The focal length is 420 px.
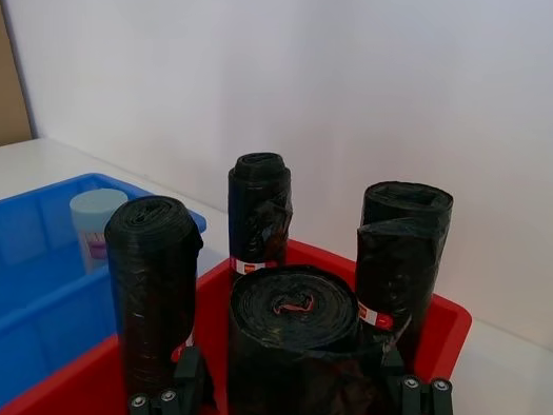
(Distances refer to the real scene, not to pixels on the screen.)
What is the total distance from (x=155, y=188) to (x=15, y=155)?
0.866 ft

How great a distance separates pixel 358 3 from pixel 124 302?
0.297 m

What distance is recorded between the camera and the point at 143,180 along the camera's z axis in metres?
0.608

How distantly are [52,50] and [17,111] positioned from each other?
15.6cm

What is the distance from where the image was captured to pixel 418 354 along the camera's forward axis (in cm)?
27.8

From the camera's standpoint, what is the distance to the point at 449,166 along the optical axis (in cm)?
35.1

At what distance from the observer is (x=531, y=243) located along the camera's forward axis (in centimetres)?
33.3

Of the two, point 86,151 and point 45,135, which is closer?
point 86,151

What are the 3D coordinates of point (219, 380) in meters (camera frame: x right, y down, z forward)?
(-0.041, 0.124, 0.292)

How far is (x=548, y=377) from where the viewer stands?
322 millimetres

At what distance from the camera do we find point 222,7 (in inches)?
16.84

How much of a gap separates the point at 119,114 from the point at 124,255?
47.7 cm

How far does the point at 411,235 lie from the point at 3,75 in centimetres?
74.5

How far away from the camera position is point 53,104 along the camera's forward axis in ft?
2.286

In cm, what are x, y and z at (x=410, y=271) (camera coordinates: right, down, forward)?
(7.2, 3.4, 22.0)

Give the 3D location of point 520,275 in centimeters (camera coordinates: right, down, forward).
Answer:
(20.7, 5.8, 34.7)

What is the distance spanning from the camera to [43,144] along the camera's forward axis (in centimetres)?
71.1

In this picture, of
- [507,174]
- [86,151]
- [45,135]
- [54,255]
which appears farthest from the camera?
[45,135]

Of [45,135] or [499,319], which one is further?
[45,135]

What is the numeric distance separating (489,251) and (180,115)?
37.9 centimetres

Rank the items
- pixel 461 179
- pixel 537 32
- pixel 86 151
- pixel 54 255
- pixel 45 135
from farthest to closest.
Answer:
pixel 45 135 > pixel 86 151 > pixel 54 255 > pixel 461 179 > pixel 537 32

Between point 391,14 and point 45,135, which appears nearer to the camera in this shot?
point 391,14

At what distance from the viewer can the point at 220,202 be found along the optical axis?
532 millimetres
